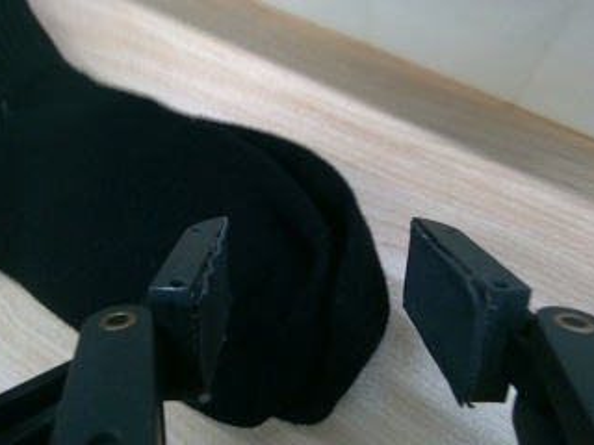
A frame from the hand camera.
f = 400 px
(1) Depth-wise, pixel (264,347) or pixel (19,139): which comes first? Reply in plain English.
Solution: Going with pixel (264,347).
(2) Distance of pixel (288,39) from the lens? Reply in plain English.
Solution: Around 6.6 inches.
(3) Straight-line distance, pixel (264,347) to pixel (17,138)? Reply in plain English.
Solution: My estimate is 4.7 inches.
